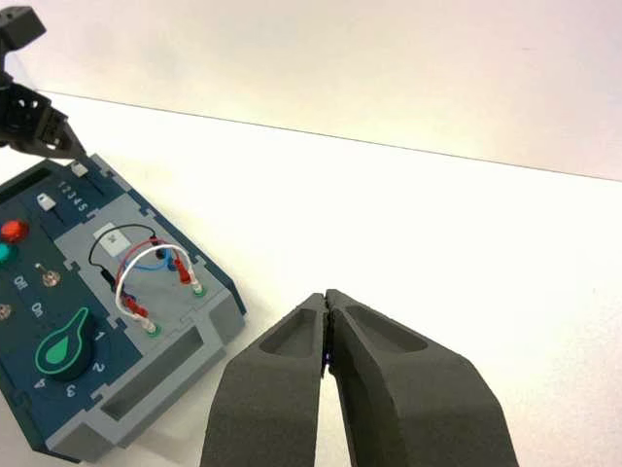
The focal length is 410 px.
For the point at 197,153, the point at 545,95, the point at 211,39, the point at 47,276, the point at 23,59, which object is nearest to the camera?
the point at 47,276

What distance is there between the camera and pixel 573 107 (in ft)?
1.650

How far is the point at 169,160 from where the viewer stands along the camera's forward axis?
2.158 ft

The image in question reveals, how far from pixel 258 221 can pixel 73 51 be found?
18.01 inches

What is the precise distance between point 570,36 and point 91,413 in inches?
23.54

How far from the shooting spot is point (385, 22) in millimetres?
494

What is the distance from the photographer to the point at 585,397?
411 mm

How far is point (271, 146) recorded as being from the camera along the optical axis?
66.0 centimetres

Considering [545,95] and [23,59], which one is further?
[23,59]

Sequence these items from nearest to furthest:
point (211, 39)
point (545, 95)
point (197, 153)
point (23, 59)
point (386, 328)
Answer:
1. point (386, 328)
2. point (545, 95)
3. point (211, 39)
4. point (197, 153)
5. point (23, 59)

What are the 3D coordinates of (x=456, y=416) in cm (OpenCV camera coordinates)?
(2.5, 3.1, 7.1)

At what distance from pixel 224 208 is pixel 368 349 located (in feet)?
1.712

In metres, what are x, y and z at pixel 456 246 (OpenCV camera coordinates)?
(0.182, 0.017, 0.525)

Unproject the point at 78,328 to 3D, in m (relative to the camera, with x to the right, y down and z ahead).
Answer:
(-0.218, 0.089, 0.378)

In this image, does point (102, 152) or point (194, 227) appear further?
point (102, 152)

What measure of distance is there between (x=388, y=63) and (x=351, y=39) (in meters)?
0.056

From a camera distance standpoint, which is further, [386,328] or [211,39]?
[211,39]

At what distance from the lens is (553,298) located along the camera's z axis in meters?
0.475

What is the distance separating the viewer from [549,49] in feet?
1.513

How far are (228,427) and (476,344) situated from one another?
43.4 cm

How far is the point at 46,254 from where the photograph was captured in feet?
1.497

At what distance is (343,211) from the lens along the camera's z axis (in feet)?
1.876

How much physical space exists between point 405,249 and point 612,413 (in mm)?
260
